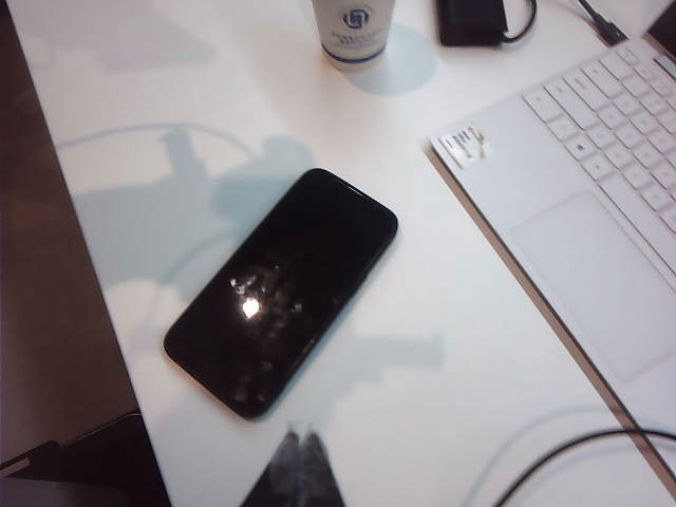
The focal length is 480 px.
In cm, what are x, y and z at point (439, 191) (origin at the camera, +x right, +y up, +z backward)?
(7.0, 4.4, -35.1)

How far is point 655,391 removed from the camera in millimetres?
288

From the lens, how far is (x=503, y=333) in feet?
1.017

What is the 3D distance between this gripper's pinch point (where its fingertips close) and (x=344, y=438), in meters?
0.205

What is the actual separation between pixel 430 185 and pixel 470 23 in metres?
0.144

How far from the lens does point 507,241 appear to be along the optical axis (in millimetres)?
328

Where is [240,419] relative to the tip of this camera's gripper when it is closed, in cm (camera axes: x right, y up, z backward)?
(-5.4, -6.4, -19.6)

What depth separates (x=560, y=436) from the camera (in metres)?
0.286

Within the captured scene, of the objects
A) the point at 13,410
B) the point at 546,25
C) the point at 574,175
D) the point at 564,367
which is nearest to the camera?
the point at 564,367

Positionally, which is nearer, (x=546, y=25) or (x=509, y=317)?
(x=509, y=317)

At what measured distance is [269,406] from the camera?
28.8 cm

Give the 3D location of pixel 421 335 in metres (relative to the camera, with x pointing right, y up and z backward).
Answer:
(0.050, -0.054, -0.310)

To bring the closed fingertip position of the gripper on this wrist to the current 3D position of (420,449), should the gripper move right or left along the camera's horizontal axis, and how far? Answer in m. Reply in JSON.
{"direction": "right", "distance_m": 0.054}

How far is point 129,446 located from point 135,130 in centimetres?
76.7

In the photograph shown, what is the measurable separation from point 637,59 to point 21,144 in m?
1.480

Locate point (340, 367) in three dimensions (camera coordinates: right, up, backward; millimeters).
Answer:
(-2, -73, -303)

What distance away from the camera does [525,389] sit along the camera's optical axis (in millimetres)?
297

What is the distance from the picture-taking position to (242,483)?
0.278m

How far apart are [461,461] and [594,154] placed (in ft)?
0.774

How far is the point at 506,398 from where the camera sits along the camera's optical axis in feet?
0.966

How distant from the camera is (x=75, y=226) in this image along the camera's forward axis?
123.4cm

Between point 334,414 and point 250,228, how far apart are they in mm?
139

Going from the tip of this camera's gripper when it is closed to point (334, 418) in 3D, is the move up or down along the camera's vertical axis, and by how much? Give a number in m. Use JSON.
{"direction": "down", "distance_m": 0.064}

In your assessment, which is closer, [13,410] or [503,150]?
[503,150]

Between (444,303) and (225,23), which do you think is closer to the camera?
(444,303)

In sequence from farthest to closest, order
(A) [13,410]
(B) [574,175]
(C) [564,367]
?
(A) [13,410] → (B) [574,175] → (C) [564,367]

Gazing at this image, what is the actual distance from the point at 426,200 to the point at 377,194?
35mm
